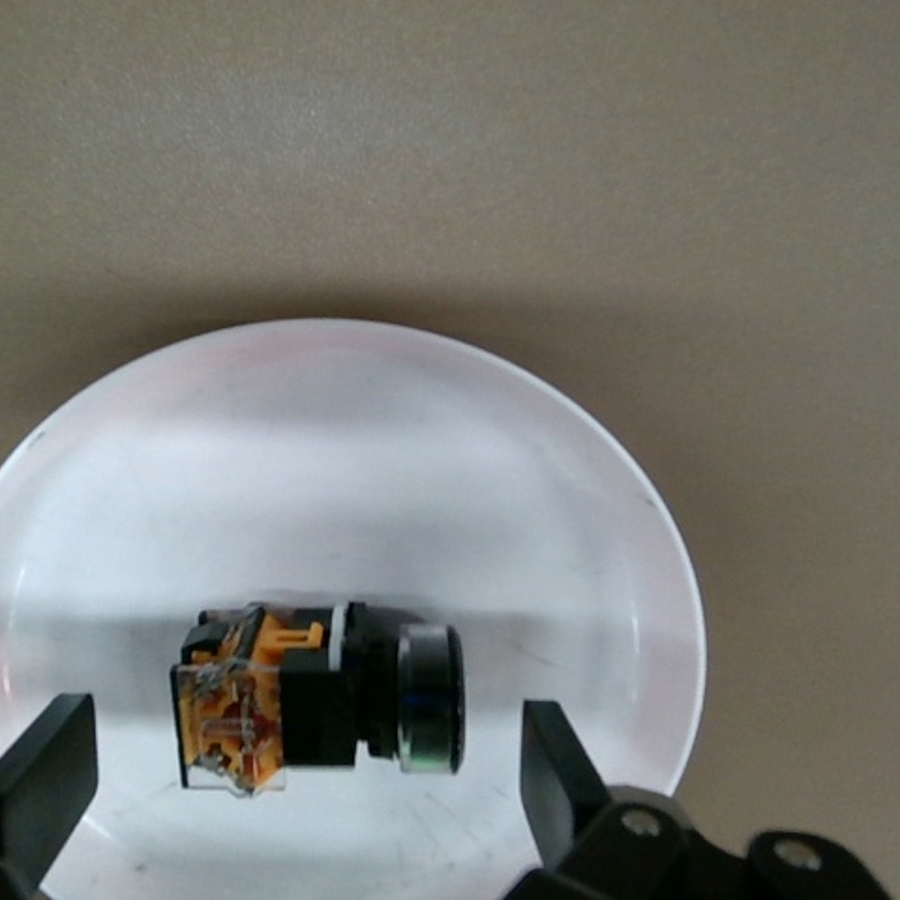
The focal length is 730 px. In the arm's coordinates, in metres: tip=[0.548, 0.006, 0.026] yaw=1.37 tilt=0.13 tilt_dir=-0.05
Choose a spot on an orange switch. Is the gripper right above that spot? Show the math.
Orange switch: at (315, 689)
Where the gripper would land: (315, 716)
Offset right in the picture ≈ 0.001 m
Offset up in the picture ≈ 0.007 m
Picture right, in the arm's axes = (cos(yaw), sin(yaw)) = (cos(1.37), sin(1.37)) = (0.199, 0.980)
Picture up, in the arm's axes = (-sin(yaw), cos(yaw)) = (-0.980, 0.199)
Move = offset right · picture right + offset up · picture up = 0.001 · (0.199, 0.980) + 0.007 · (-0.980, 0.199) = (-0.007, 0.002) m
New position = tip + move = (0.548, 0.006) + (-0.007, 0.002) = (0.541, 0.008) m
Length of the move = √((-0.007)² + 0.002²) = 0.007 m
Lined up (within 0.02 m)? 0.007 < 0.02, so yes
